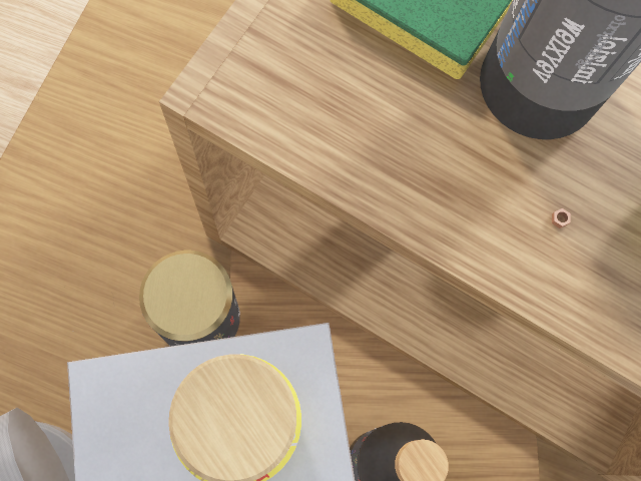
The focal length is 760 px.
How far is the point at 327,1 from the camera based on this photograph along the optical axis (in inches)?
19.20

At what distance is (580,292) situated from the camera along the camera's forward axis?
44.1cm

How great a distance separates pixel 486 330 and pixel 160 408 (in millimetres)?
346

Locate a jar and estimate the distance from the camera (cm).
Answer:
(234, 420), 34.1 cm

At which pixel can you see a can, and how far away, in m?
(189,299), 0.604 m

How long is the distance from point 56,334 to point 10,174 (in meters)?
0.17

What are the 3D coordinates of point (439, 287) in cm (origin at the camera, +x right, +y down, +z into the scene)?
(11.1, 4.4, 71.2)

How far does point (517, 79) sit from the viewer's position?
1.391 feet

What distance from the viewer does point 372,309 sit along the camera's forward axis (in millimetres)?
704

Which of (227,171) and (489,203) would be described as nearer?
(489,203)

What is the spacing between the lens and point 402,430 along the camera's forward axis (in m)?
0.54

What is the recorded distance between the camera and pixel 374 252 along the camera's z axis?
2.360ft

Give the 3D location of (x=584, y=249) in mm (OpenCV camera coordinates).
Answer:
(155, 5, 448)

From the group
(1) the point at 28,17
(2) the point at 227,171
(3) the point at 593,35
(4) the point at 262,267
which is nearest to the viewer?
(3) the point at 593,35

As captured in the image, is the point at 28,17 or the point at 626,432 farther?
the point at 28,17

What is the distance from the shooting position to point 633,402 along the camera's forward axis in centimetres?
69.0

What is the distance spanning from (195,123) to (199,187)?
0.434 feet

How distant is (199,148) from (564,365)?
0.39 metres

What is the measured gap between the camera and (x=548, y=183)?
0.46m
